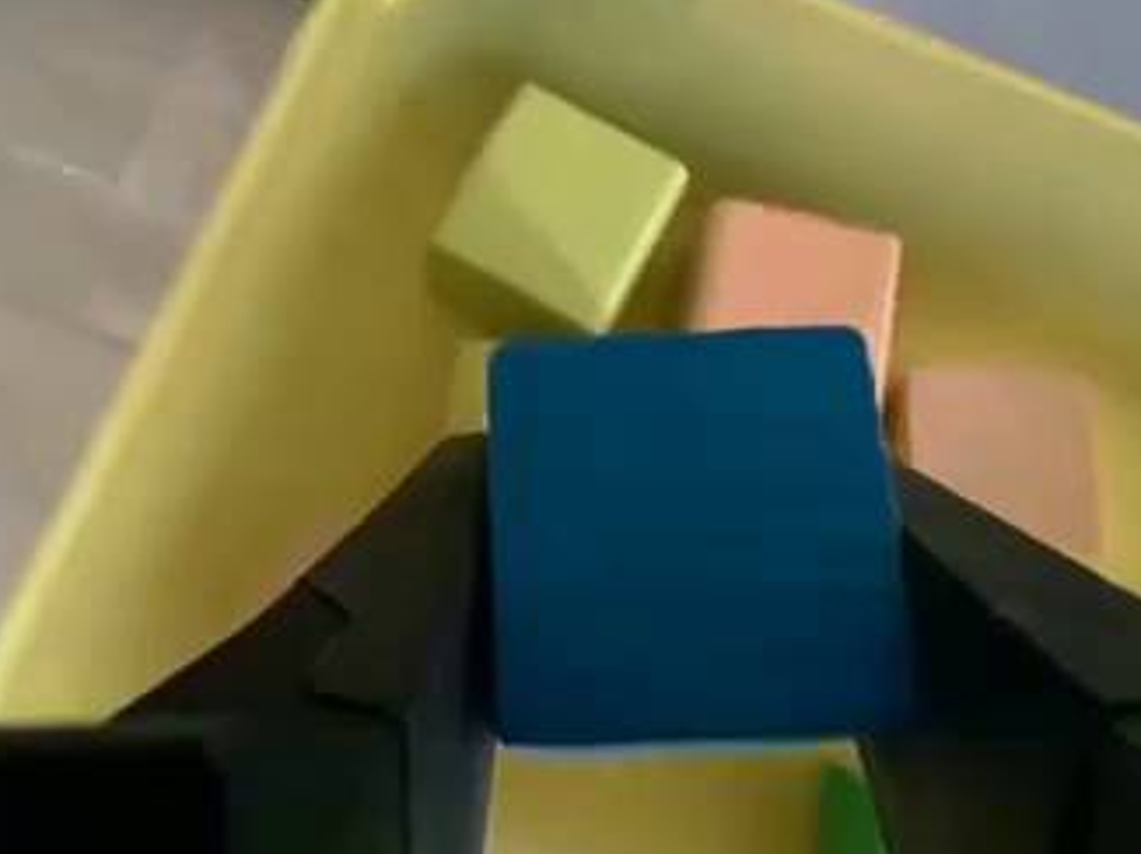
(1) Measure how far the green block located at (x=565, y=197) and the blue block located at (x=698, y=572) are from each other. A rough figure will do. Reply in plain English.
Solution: The green block located at (x=565, y=197) and the blue block located at (x=698, y=572) are 95 mm apart.
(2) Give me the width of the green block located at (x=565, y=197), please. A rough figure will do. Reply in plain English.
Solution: A gripper closing on the green block located at (x=565, y=197) needs an opening of about 30 mm.
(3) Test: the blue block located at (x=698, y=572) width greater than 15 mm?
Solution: Yep
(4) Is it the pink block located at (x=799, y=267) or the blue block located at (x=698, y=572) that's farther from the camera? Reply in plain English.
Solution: Between the pink block located at (x=799, y=267) and the blue block located at (x=698, y=572), the object deeper in the scene is the pink block.
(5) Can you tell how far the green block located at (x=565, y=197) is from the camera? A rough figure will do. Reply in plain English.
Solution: The camera is separated from the green block located at (x=565, y=197) by 168 mm.
